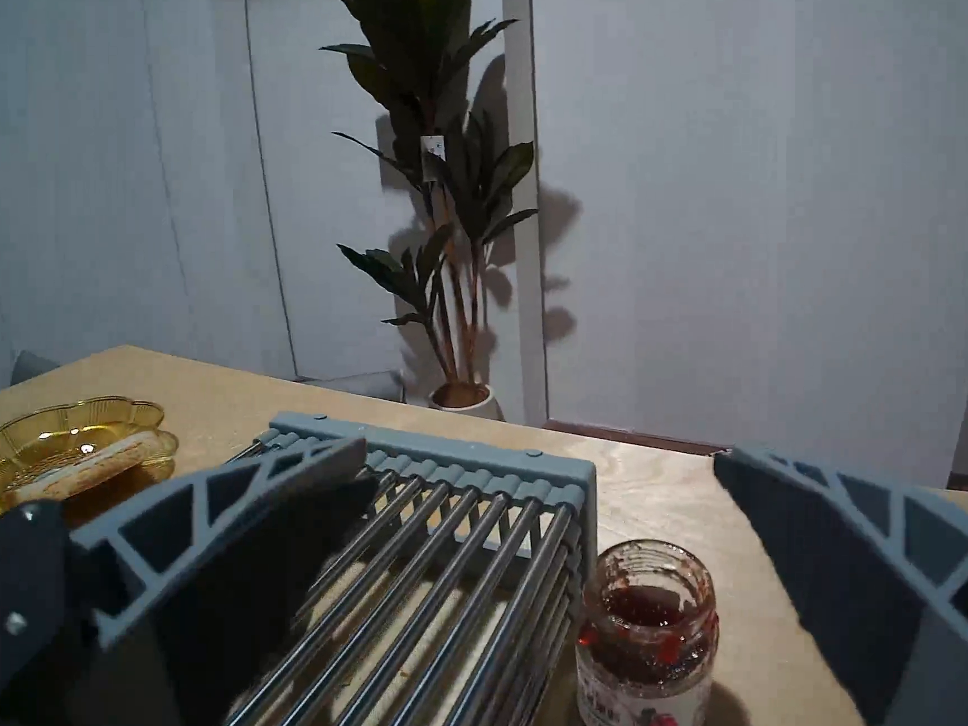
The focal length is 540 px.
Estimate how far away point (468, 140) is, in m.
1.565
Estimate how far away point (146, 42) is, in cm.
205.0
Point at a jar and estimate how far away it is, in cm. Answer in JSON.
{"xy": [645, 651], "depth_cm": 17.9}
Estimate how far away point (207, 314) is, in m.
2.384
